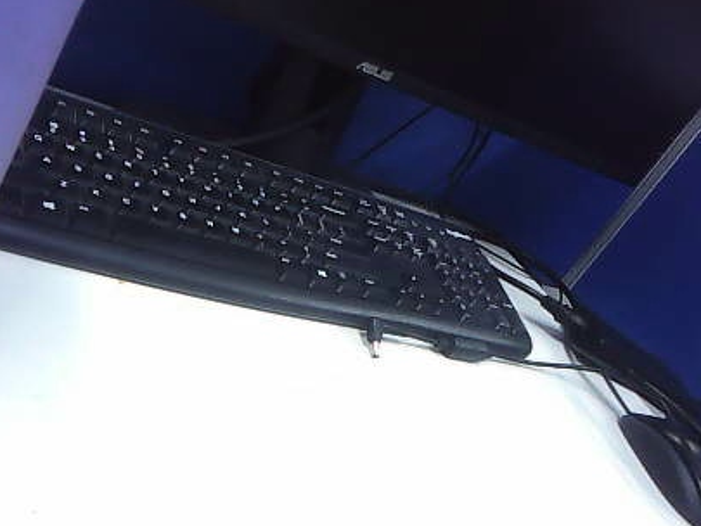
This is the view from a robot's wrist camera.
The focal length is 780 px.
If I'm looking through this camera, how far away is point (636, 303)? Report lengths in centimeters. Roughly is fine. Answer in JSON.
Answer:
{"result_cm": 96}
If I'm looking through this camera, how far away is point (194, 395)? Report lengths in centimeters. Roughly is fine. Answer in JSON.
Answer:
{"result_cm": 40}
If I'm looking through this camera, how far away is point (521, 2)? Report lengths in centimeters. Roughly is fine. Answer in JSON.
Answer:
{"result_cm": 58}
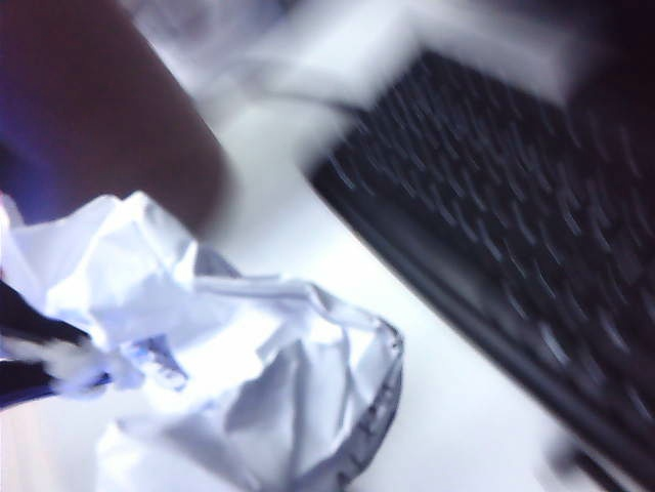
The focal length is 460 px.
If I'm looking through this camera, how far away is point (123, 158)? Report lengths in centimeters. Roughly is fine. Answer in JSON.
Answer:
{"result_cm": 31}
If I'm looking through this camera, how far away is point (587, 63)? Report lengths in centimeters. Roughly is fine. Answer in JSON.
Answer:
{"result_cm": 34}
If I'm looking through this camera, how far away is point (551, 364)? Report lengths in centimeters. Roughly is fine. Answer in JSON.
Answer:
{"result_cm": 25}
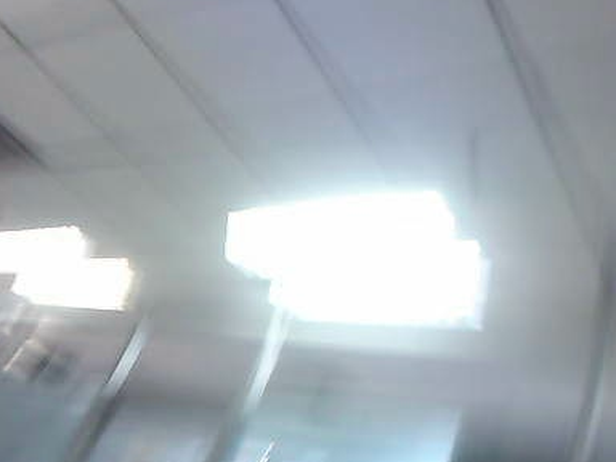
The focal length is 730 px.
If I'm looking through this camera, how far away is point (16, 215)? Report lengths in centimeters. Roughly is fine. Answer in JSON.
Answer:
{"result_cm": 325}
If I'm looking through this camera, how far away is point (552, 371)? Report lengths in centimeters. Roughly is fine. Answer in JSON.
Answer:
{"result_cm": 226}
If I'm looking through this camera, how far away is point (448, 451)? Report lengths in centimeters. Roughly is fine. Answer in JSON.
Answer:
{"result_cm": 230}
